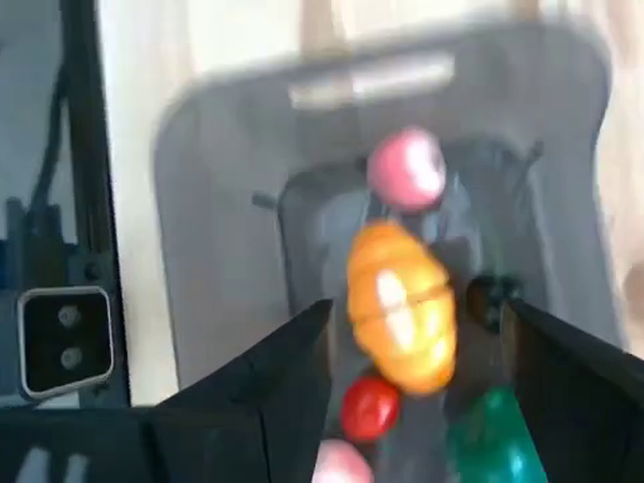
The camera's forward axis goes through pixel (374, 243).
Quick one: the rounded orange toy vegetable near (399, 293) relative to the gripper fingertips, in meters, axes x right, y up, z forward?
(-0.004, -0.002, 0.060)
